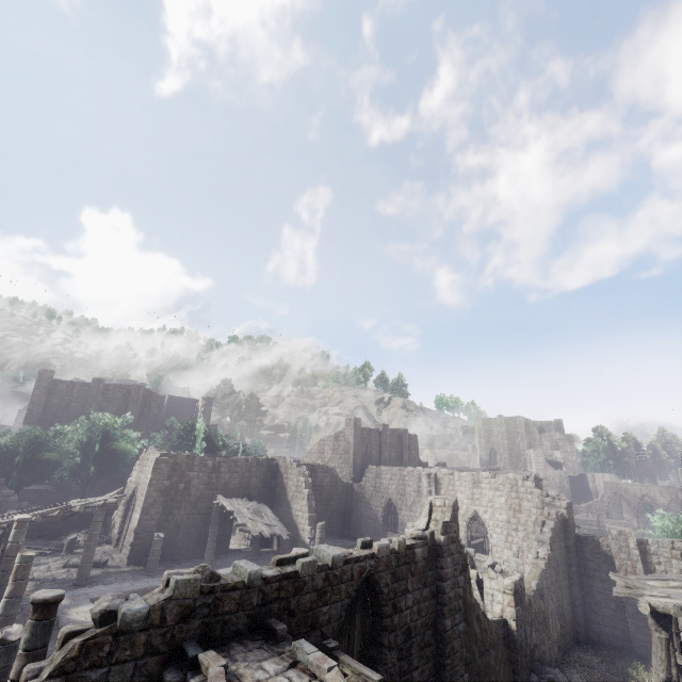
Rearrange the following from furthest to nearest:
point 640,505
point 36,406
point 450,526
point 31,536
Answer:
point 640,505 → point 36,406 → point 31,536 → point 450,526

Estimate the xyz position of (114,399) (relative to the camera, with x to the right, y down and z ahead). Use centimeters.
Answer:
(-2787, 715, 4197)

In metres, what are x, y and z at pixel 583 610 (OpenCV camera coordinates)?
(14.86, 16.50, 20.91)

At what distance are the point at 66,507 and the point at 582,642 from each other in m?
29.8

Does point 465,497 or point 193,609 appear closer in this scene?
point 193,609

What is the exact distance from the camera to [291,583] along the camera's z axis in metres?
8.18

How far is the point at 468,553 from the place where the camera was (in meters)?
17.5

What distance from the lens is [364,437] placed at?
39.4 meters

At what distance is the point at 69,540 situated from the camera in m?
23.3

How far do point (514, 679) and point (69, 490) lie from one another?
44175 mm

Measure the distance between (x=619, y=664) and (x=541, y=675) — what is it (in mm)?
7088

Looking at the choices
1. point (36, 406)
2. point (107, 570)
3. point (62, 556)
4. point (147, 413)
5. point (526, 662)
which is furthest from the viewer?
point (147, 413)

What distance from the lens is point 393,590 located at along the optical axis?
10578mm

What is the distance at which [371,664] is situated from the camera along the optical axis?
9.83 m

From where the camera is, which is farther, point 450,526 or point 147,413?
point 147,413

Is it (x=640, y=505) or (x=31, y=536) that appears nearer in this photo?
(x=31, y=536)

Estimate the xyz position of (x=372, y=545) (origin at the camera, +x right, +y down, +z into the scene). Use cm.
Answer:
(100, 652, 1089)

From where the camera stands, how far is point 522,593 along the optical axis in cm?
1558

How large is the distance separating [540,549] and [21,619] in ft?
84.5

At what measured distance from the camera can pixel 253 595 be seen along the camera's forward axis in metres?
7.50

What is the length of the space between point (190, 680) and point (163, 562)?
70.9ft

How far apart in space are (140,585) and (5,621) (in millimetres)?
7011

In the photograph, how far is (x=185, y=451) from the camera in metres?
38.3
